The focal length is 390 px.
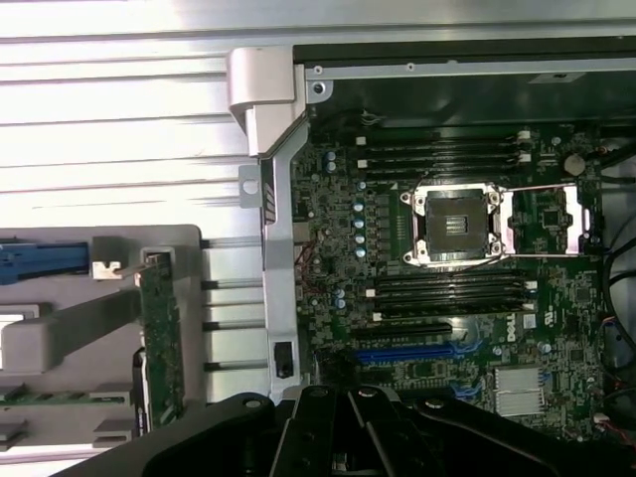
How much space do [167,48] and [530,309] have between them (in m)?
0.411

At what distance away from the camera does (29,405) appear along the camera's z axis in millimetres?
343

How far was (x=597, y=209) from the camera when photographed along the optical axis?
0.367 metres

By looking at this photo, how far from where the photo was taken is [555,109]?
32.1cm

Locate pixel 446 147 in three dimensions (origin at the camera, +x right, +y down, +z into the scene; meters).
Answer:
(0.118, -0.087, 0.356)

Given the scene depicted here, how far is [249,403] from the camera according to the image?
101mm

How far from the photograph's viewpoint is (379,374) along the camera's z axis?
1.194 ft

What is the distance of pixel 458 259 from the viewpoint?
36.1 centimetres

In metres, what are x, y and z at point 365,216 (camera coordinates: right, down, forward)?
(0.044, -0.024, 0.357)

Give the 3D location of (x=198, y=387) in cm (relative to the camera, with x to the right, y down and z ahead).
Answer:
(-11.4, 13.8, 37.3)

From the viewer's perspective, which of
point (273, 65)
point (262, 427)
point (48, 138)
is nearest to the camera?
point (262, 427)

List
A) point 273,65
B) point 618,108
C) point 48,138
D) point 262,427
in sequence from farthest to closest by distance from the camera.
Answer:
point 48,138, point 618,108, point 273,65, point 262,427

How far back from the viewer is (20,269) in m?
0.250

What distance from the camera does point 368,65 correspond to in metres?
0.208

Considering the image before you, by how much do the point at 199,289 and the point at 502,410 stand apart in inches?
12.12

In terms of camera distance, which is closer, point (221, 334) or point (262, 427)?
point (262, 427)

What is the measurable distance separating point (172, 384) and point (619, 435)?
16.37 inches

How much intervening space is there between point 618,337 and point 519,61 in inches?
12.16

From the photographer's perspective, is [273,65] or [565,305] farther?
[565,305]

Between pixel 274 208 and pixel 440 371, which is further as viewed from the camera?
pixel 440 371

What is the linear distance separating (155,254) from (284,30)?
0.779 feet

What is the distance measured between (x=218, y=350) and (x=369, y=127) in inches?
9.88

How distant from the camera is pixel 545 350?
363 millimetres
